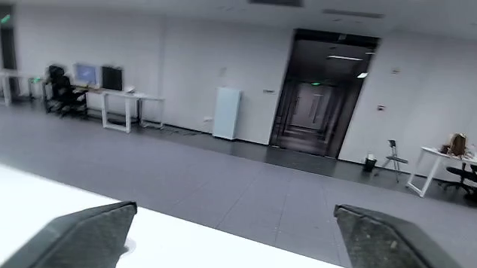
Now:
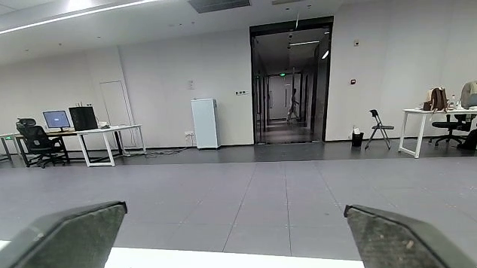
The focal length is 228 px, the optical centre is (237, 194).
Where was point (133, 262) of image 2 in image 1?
hidden
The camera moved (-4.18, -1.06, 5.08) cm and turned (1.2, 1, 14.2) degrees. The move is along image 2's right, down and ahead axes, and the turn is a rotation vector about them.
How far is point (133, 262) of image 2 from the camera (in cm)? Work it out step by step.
Match in image 1: hidden, so can't triangulate
Depth by eye ≈ 40.7 cm
